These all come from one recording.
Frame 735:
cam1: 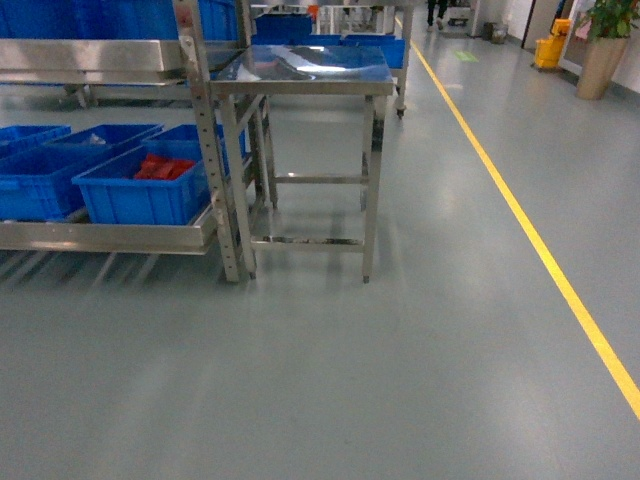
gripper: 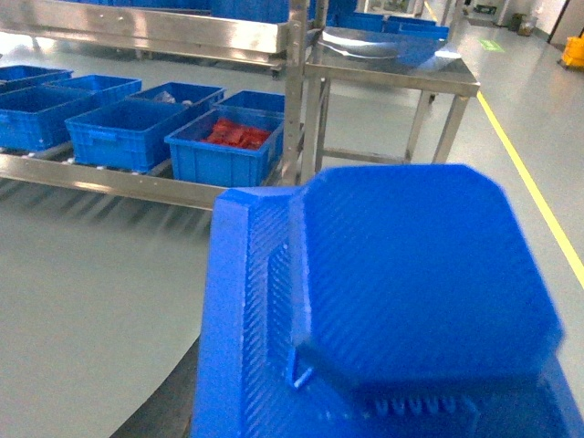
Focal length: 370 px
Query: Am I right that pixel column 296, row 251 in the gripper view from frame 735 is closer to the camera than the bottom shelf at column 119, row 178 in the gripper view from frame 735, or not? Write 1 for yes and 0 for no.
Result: 1
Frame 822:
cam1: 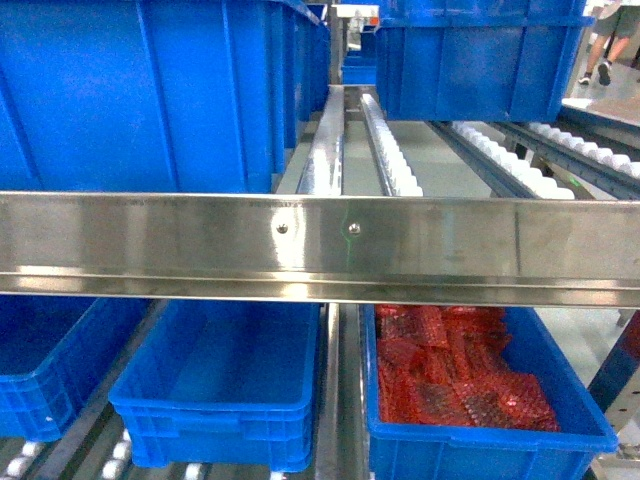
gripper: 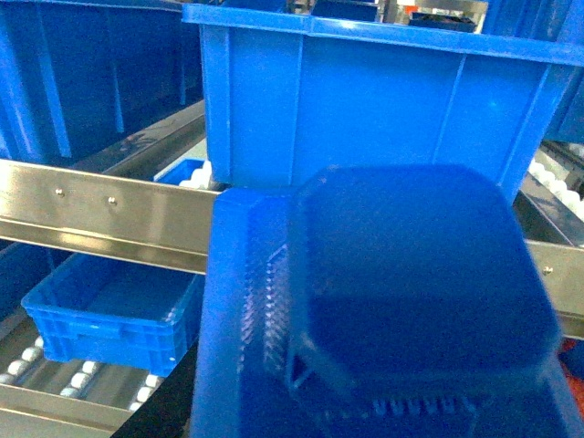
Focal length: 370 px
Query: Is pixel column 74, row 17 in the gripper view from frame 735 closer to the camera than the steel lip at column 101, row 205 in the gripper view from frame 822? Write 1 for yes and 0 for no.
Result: 0
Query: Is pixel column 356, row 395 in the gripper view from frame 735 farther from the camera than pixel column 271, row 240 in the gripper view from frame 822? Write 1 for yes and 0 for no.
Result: 0
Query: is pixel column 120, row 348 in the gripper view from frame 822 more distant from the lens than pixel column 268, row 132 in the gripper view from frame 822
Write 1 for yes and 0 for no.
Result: 1
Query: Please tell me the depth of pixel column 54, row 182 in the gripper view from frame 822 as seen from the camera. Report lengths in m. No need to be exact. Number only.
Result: 0.3
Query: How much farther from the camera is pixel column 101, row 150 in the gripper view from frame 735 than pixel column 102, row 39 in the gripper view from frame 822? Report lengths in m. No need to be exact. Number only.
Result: 1.0
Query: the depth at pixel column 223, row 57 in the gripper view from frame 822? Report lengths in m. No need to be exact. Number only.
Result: 0.3
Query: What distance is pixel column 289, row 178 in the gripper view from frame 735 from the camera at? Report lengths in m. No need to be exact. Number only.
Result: 1.4
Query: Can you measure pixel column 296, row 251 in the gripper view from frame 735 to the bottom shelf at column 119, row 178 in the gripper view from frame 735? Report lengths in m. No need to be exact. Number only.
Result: 1.5
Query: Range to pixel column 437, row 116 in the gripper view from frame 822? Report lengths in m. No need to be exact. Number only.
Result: 0.3
